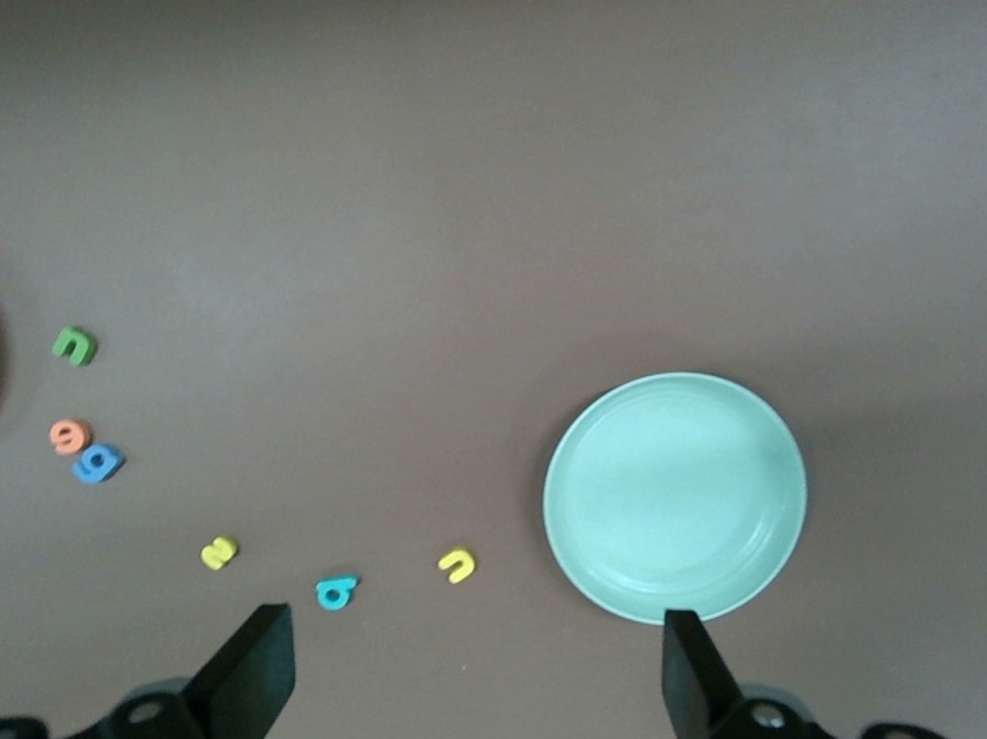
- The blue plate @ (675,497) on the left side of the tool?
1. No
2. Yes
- 1
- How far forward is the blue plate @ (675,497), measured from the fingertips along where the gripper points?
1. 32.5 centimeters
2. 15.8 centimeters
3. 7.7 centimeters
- 1
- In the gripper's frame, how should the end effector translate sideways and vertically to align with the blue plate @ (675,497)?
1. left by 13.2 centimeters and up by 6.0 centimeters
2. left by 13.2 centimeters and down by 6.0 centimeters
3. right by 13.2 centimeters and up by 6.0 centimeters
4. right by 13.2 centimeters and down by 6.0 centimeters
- 4
